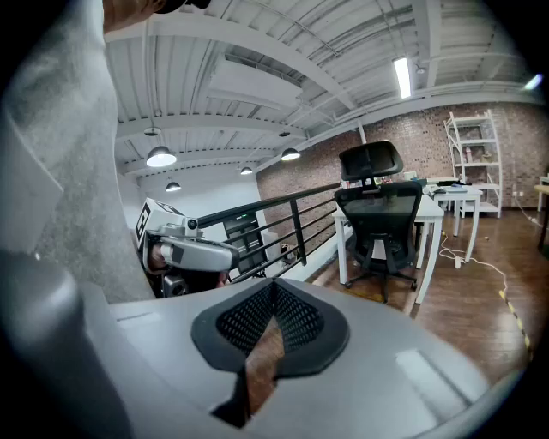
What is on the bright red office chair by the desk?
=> The office chair by the desk is black, not red, and nothing is visible on its seat.
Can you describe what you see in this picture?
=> A wide-angle view of an office-like room with a brick wall, white ceiling with hanging lamps, a dark railing, white desks, an office chair and a white shelf, with a gripper in the foreground.
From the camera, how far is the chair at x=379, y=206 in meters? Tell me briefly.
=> Seen from the camera, the chair at x=379, y=206 lies at a depth of 0.63 meters.
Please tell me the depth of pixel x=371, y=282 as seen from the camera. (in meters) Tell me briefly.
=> The estimated depth of pixel x=371, y=282 from the camera is 1.00 meters.
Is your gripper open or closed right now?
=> My gripper looks open, with a gap between its two black fingers.
